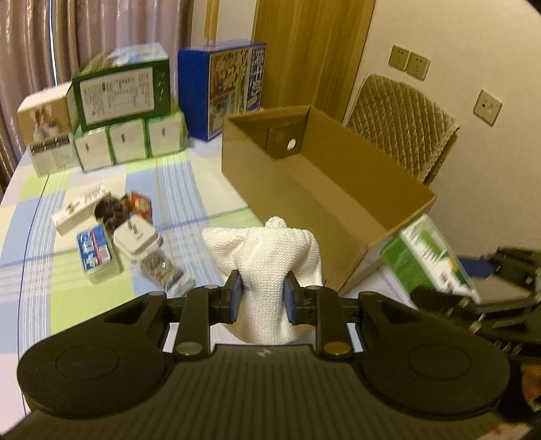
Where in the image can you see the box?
(304, 190)

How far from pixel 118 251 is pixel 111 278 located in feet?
0.161

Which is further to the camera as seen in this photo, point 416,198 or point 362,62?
point 362,62

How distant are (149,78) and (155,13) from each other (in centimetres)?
109.7

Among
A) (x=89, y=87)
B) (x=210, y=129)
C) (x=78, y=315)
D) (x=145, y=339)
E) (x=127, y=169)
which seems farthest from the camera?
(x=210, y=129)

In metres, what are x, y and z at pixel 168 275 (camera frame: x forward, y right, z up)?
(0.315, -0.128, -0.081)

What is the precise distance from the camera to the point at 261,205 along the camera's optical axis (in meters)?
0.414

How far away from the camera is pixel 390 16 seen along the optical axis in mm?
651

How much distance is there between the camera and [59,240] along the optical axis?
1.107 ft

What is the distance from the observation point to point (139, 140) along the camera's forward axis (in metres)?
0.485

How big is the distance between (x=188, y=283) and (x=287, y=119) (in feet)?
1.248

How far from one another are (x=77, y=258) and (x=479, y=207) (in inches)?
42.20

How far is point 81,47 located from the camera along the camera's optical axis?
2.827 ft

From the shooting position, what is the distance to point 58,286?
0.282 meters

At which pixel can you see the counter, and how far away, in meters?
[112,298], 0.296 meters

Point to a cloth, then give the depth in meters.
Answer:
(267, 257), 0.145 meters

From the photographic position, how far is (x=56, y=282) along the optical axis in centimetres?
28.6

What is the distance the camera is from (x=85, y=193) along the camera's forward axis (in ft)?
1.279

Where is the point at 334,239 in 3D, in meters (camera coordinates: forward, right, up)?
(0.285, 0.082, -0.029)
